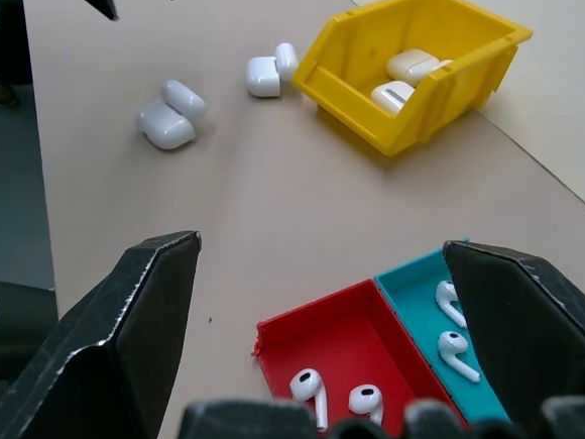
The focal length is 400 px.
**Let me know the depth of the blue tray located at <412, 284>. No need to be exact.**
24 cm.

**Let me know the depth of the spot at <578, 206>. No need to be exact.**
30 cm.

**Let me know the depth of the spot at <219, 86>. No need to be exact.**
39 cm.

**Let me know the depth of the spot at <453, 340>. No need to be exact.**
22 cm.

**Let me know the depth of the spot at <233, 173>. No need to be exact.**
31 cm.

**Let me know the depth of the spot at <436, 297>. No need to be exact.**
24 cm.

